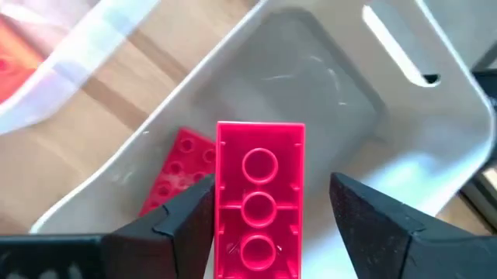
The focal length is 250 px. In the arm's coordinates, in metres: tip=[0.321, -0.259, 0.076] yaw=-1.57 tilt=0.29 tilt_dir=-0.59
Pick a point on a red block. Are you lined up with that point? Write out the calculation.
Red block: pixel (260, 197)
Going straight down, the gripper lands at: (278, 182)
Offset right in the picture ≈ -0.011 m
Offset up in the picture ≈ 0.000 m
Picture right, in the arm's axes = (cos(yaw), sin(yaw)) = (cos(-1.57), sin(-1.57)) = (0.001, -1.000)
Picture up, in the arm's axes = (-sin(yaw), cos(yaw)) = (1.000, 0.001)
Move = offset right × picture right + offset up × picture up = -0.011 × (0.001, -1.000) + 0.000 × (1.000, 0.001) = (0.000, 0.011) m
Target = tip + move = (0.321, -0.259) + (0.000, 0.011) = (0.321, -0.248) m
Distance to move = √(0.000² + 0.011²) = 0.011 m
Lined up (within 0.02 m)? 0.011 < 0.02, so yes
